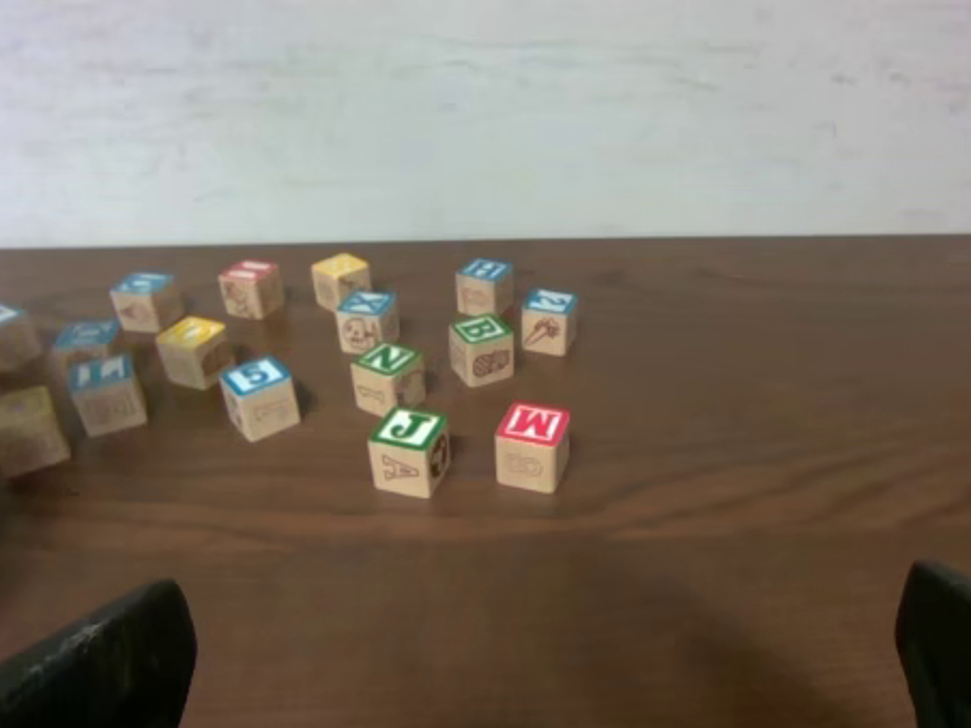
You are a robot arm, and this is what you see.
Determine whether the B-sided cube seen at (411, 441) is within 170mm of the end-effector fingertips.
a) No b) Yes
a
